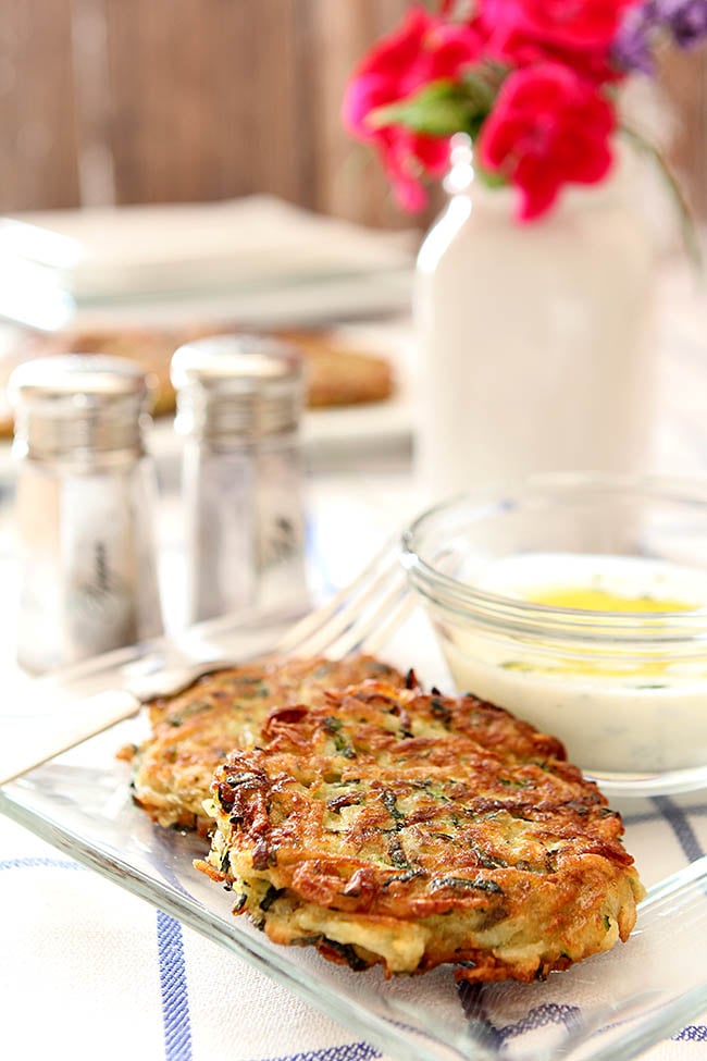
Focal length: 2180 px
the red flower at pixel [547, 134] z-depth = 68.9 centimetres
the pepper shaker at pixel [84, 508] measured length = 8.8 centimetres
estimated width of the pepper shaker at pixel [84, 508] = 4.0 centimetres
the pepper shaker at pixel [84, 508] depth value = 63.7 centimetres
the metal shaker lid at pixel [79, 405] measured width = 4.0 centimetres
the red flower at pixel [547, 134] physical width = 5.0 centimetres
